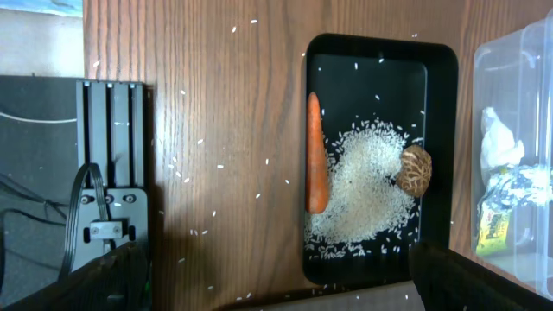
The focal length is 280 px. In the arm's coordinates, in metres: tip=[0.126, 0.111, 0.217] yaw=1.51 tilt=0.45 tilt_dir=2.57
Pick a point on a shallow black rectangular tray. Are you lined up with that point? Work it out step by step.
Shallow black rectangular tray: at (411, 79)
Spot straight below the gripper: (231, 172)
Gap right in the picture ~ 0.223 m
Gap up in the picture ~ 0.114 m
Picture right, in the arm's axes = (cos(yaw), sin(yaw)) = (cos(1.51), sin(1.51)) = (0.061, 0.998)
Picture up, in the arm's axes = (-sin(yaw), cos(yaw)) = (-0.998, 0.061)
Move = gap right * picture right + gap up * picture up = 0.223 * (0.061, 0.998) + 0.114 * (-0.998, 0.061) = (-0.100, 0.230) m
Target = tip + move = (0.126, 0.111) + (-0.100, 0.230) = (0.026, 0.341) m
Distance to move = sqrt((-0.100)**2 + 0.230**2) = 0.251 m
Lined up (within 0.02 m)? 0.251 >= 0.02, so no
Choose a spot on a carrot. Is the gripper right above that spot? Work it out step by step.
Carrot: at (317, 174)
Spot straight below the gripper: (231, 172)
Gap right in the picture ~ 0.092 m
Gap up in the picture ~ 0.000 m
Picture right, in the arm's axes = (cos(yaw), sin(yaw)) = (cos(1.51), sin(1.51)) = (0.061, 0.998)
Picture up, in the arm's axes = (-sin(yaw), cos(yaw)) = (-0.998, 0.061)
Move = gap right * picture right + gap up * picture up = 0.092 * (0.061, 0.998) + 0.000 * (-0.998, 0.061) = (0.006, 0.092) m
Target = tip + move = (0.126, 0.111) + (0.006, 0.092) = (0.132, 0.203) m
Distance to move = sqrt(0.006**2 + 0.092**2) = 0.092 m
Lined up (within 0.02 m)? 0.092 >= 0.02, so no
